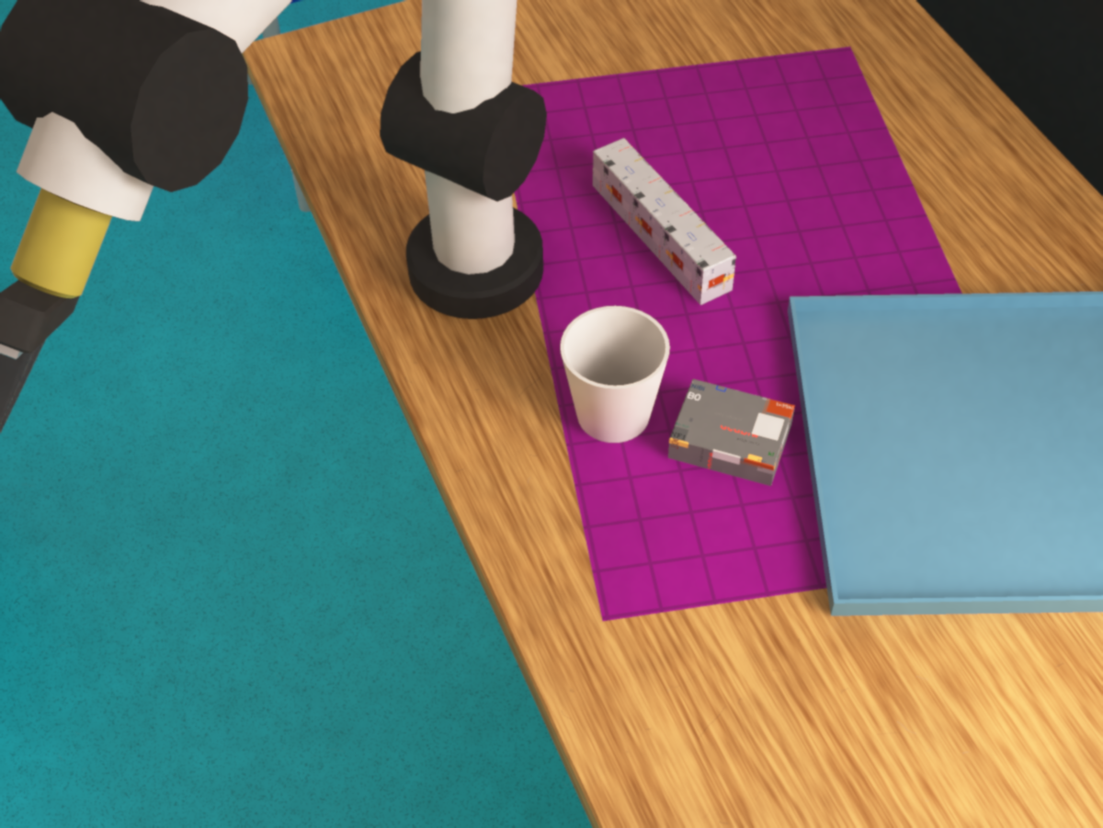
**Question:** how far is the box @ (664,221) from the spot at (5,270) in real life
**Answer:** 1.60 m

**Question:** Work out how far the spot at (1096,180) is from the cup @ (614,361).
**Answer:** 0.68 m

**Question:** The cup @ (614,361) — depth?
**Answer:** 1.23 m

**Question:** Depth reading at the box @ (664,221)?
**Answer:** 1.31 m

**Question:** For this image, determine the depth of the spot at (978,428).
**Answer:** 1.21 m

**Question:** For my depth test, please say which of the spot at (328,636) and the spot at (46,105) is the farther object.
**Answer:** the spot at (328,636)

